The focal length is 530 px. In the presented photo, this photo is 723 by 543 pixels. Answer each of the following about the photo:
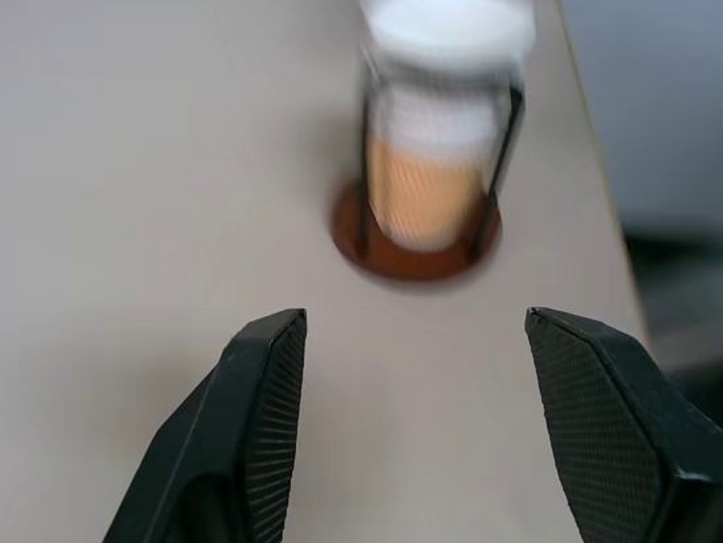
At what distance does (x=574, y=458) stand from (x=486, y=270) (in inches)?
9.07

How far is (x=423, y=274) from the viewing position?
0.296m

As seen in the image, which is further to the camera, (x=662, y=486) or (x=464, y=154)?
(x=464, y=154)

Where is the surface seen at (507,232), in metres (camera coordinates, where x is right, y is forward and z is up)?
(0.089, 0.321, 0.023)

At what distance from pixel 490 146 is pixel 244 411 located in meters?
0.226

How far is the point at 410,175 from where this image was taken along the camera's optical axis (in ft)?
0.884

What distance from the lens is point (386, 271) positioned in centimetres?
29.7

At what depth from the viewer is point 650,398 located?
0.065 meters

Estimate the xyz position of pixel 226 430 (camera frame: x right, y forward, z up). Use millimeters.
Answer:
(-16, 63, -19)

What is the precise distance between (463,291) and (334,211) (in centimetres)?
9.4

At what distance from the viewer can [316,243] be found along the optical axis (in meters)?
0.317

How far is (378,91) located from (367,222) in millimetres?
87

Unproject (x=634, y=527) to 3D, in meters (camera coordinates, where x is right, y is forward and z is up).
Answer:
(0.033, 0.063, -0.031)

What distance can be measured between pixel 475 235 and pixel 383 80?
0.112 meters

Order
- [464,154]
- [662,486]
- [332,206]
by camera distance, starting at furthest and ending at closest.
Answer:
1. [332,206]
2. [464,154]
3. [662,486]

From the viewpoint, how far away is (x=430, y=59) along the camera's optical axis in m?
0.218

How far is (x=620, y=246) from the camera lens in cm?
31.7

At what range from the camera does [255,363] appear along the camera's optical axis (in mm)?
73

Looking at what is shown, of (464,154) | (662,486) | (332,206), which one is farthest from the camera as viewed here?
(332,206)

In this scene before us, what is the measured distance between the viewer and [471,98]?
0.752 ft

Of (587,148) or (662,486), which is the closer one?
(662,486)

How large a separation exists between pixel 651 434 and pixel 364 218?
0.258m
